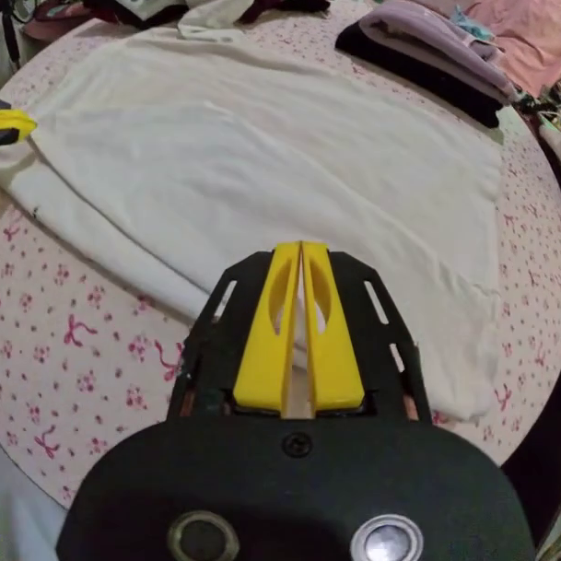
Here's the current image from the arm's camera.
> Need depth of pixel (180, 239) from the camera. Give it in mm. Leave out the unit.
193
> What is the Euclidean distance between pixel (224, 261) and pixel (154, 228) (mm)? Leave out the unit.
65
> Estimate how far from the lens pixel (224, 261) is. Give it in mm. Leave out the unit.
192
